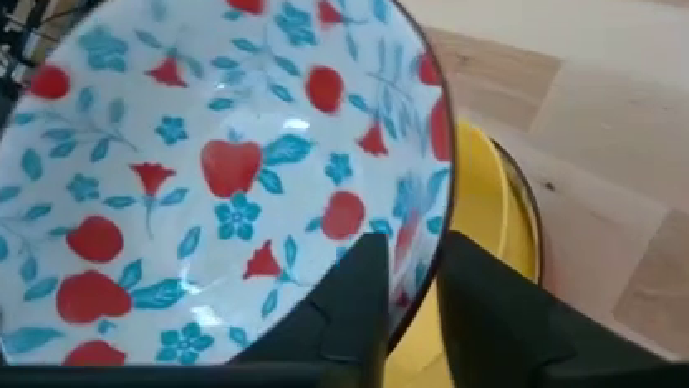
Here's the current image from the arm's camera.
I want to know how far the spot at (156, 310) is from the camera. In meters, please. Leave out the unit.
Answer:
0.157
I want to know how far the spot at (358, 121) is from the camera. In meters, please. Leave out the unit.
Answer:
0.144
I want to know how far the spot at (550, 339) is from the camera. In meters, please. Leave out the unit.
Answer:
0.064
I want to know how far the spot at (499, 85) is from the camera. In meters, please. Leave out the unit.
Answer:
0.267
